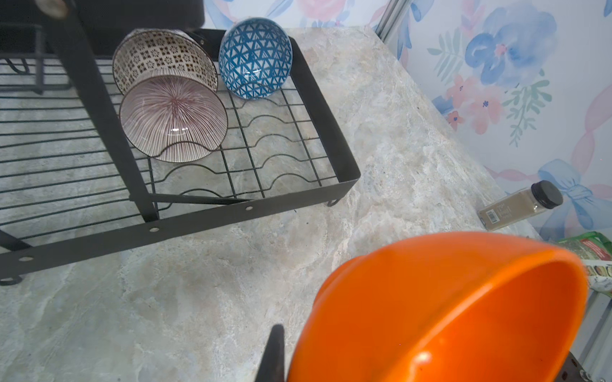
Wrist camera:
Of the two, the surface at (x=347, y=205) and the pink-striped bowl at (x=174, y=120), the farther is the surface at (x=347, y=205).
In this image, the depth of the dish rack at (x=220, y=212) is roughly 25.4cm.
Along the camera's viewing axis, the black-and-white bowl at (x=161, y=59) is 27.6cm out.
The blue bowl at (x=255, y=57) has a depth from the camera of 41.3cm.
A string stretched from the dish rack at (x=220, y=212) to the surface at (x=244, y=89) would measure 24.0cm.
